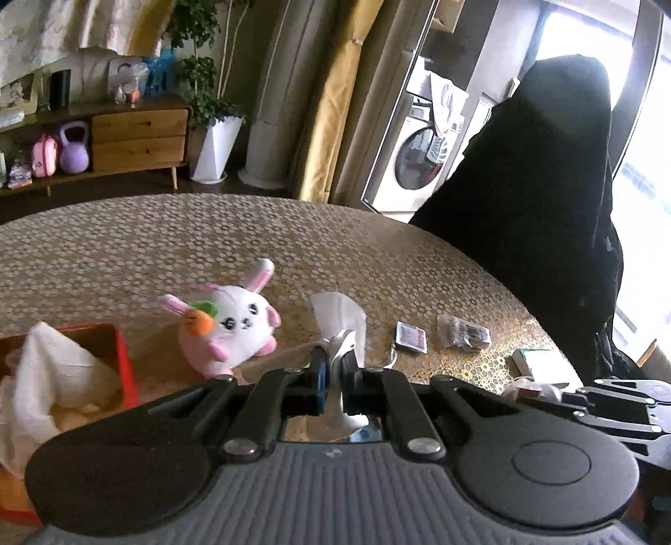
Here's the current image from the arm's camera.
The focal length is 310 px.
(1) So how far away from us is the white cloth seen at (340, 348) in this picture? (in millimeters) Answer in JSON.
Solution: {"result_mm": 134}
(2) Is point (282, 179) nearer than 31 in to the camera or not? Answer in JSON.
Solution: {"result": false}
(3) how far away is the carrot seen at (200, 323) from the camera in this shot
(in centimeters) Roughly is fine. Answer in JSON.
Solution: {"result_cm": 27}
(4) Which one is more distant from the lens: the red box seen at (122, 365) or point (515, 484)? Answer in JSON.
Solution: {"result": "red box seen at (122, 365)"}
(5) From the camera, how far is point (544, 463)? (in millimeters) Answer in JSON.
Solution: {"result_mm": 44}
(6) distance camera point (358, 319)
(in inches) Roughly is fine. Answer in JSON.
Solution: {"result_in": 17}
